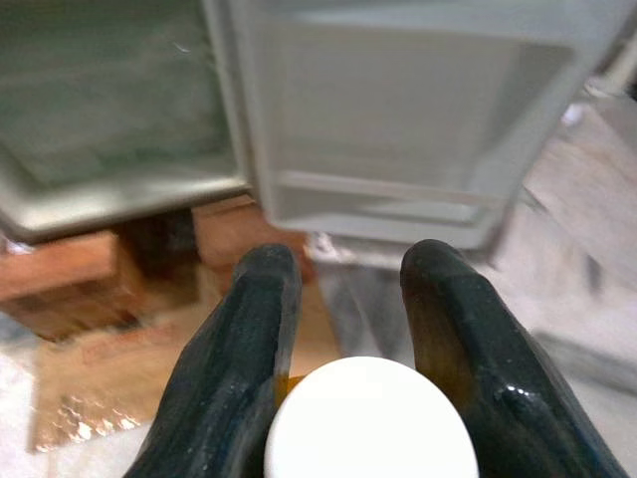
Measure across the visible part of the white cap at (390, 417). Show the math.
Real span ≈ 2.7 cm
Edge pixels: (277, 417), (459, 417)
Span in the image = 459 − 277 = 182 px
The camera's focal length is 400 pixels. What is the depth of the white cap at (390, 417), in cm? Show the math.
Depth = focal length × real span / span in the image = 400 × 2.7 / 182 = 5.9 cm
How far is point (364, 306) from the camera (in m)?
0.891
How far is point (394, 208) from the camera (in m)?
0.638
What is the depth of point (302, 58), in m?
0.447
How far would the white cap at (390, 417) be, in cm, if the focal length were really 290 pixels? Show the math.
Depth = focal length × real span / span in the image = 290 × 2.7 / 182 = 4.3 cm
